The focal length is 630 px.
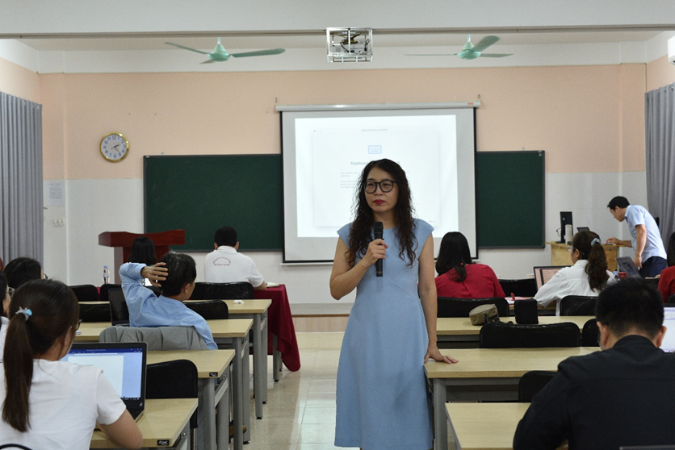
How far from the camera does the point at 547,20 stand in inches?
173

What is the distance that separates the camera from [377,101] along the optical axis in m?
7.75

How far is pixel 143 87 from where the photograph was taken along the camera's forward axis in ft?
25.4

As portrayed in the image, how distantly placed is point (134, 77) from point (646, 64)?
631 cm

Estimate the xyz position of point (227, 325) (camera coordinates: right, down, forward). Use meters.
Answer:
(-0.62, 0.57, 3.54)

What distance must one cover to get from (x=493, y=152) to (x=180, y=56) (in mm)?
4036

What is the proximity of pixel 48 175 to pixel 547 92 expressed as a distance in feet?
20.5

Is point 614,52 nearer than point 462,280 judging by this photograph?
No

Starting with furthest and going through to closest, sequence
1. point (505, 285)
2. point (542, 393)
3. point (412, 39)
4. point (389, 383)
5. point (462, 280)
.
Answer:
point (412, 39), point (505, 285), point (462, 280), point (389, 383), point (542, 393)

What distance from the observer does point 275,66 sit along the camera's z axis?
770 cm

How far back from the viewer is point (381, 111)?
304 inches

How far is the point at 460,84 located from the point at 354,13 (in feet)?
11.8

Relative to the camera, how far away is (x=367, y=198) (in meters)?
2.40

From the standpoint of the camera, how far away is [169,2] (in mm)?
4410

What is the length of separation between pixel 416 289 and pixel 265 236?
554 centimetres

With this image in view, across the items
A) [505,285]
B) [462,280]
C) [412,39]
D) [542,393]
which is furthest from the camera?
[412,39]

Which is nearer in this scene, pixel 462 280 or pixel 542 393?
pixel 542 393

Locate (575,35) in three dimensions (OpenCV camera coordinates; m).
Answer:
(2.78, -2.22, 7.34)

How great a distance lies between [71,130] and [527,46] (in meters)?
5.73

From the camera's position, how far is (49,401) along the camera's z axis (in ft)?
5.03

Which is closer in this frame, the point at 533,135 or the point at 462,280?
the point at 462,280

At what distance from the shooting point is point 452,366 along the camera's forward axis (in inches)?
92.8

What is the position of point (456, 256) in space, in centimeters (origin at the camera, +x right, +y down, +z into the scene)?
(78, 20, 414)
